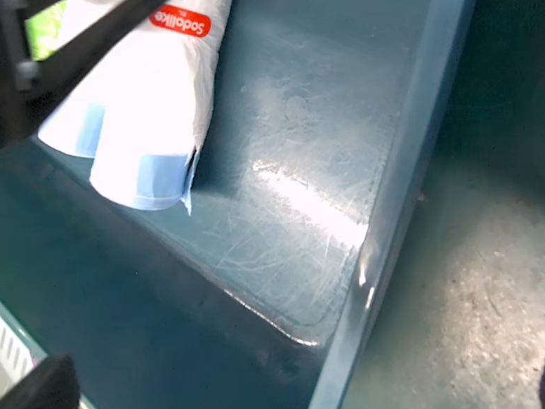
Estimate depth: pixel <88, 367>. approx. 21.7 centimeters
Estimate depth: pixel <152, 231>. approx. 28.1 centimeters
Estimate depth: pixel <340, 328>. approx. 13.5 centimeters
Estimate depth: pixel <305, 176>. approx. 21.8 centimeters
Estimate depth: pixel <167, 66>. approx. 20.6 centimeters
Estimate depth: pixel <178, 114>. approx. 21.3 centimeters
